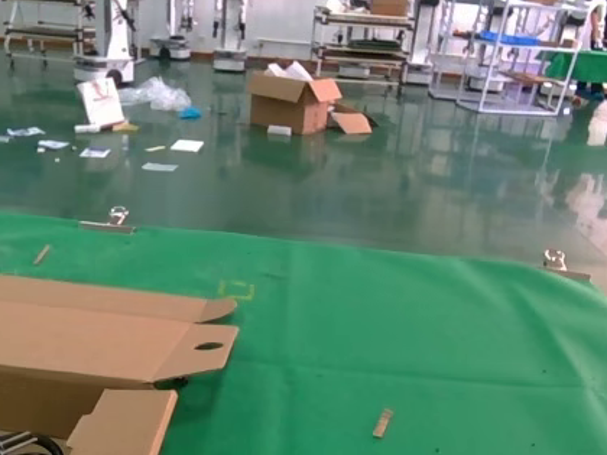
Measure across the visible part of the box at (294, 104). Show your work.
Actual span ≈ 56.3 cm
Edge pixels: (252, 101), (327, 108)
Span in pixels = √((327 − 252)² + (108 − 101)²) = 75 px
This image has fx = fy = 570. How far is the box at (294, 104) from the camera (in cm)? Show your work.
Depth = focal length × actual span / span in pixels = 570 × 56.3 / 75 = 427.9 cm
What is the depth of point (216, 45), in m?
6.22
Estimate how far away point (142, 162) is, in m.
3.51
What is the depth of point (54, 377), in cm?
39.8
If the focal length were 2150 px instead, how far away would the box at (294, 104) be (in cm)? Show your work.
Depth = focal length × actual span / span in pixels = 2150 × 56.3 / 75 = 1613.9 cm
